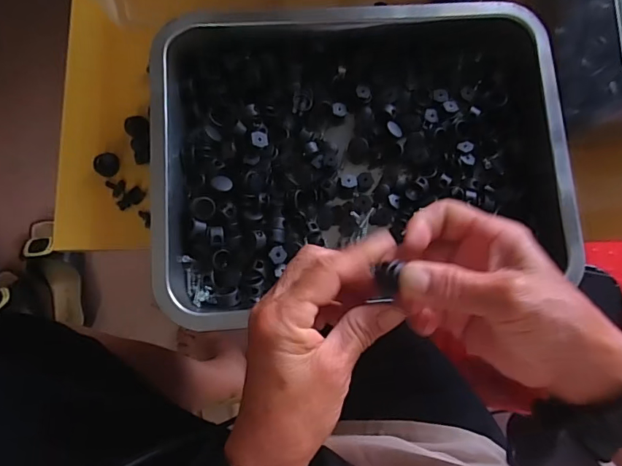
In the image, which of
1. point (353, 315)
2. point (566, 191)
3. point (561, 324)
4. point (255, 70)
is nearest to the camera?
point (561, 324)

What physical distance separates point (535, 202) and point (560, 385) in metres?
0.168

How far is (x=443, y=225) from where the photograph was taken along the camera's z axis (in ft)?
0.872

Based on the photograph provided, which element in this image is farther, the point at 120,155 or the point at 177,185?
the point at 120,155

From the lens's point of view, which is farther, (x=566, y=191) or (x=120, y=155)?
(x=120, y=155)

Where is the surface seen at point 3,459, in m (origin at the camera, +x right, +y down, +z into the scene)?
(-0.292, 0.216, 0.444)

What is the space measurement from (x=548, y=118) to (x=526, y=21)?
8.2cm

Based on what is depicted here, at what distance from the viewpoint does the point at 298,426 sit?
22.4 centimetres

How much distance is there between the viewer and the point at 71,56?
398 millimetres

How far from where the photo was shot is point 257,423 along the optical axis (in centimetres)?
22.6

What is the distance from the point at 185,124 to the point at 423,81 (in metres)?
0.203

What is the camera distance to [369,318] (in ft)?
0.819

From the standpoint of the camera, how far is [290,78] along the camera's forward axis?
37.5cm

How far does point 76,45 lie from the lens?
397 millimetres

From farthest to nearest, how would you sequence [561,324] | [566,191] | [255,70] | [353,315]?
1. [255,70]
2. [566,191]
3. [353,315]
4. [561,324]

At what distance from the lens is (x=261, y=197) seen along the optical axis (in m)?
0.351

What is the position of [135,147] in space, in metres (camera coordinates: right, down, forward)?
(-0.143, -0.070, 0.382)

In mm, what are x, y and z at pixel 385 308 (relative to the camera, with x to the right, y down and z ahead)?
(42, 42, 250)

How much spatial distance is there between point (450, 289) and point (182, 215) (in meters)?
0.209

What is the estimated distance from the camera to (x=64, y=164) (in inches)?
15.03

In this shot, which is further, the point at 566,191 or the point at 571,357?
the point at 566,191

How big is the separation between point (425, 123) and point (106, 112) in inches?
10.65

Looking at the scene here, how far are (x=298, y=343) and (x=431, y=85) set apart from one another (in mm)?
268
